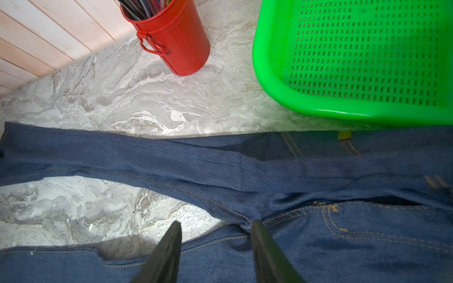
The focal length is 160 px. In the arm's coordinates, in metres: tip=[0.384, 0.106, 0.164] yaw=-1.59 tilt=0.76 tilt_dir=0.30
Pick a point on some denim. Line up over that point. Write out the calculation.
Denim: pixel (351, 201)
Going straight down, the gripper lands at: (245, 203)
Offset right in the picture ~ 0.124 m
Offset up in the picture ~ 0.006 m
Picture right, in the arm's axes = (cos(yaw), sin(yaw)) = (cos(-1.59), sin(-1.59)) = (-0.019, -1.000)
Picture up, in the arm's axes = (-sin(yaw), cos(yaw)) = (1.000, -0.019)
Move = offset right * picture right + offset up * picture up = 0.124 * (-0.019, -1.000) + 0.006 * (1.000, -0.019) = (0.004, -0.124) m
Target = tip + move = (0.384, 0.106) + (0.004, -0.124) = (0.388, -0.018) m
Distance to move = sqrt(0.004**2 + (-0.124)**2) = 0.124 m
Lined up to begin with (within 0.02 m)? 0.124 >= 0.02, so no
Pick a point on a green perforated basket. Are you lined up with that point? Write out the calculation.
Green perforated basket: pixel (350, 59)
Going straight down, the gripper lands at: (245, 203)
Offset right in the picture ~ 0.156 m
Offset up in the picture ~ 0.188 m
Picture right, in the arm's axes = (cos(yaw), sin(yaw)) = (cos(-1.59), sin(-1.59)) = (-0.019, -1.000)
Picture up, in the arm's axes = (-sin(yaw), cos(yaw)) = (1.000, -0.019)
Move = offset right * picture right + offset up * picture up = 0.156 * (-0.019, -1.000) + 0.188 * (1.000, -0.019) = (0.185, -0.160) m
Target = tip + move = (0.384, 0.106) + (0.185, -0.160) = (0.569, -0.054) m
Distance to move = sqrt(0.185**2 + (-0.160)**2) = 0.245 m
Lined up (within 0.02 m)? 0.245 >= 0.02, so no
